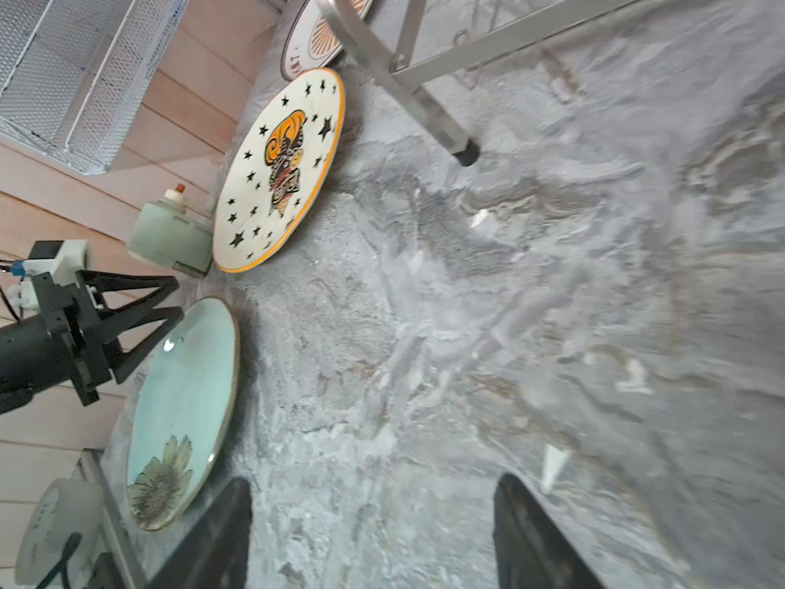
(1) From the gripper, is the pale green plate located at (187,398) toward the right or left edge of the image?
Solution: left
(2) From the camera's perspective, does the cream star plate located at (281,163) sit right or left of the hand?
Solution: left
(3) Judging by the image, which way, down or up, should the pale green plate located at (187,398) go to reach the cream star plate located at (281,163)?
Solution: up
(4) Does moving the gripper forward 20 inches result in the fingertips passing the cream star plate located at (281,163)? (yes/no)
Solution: yes
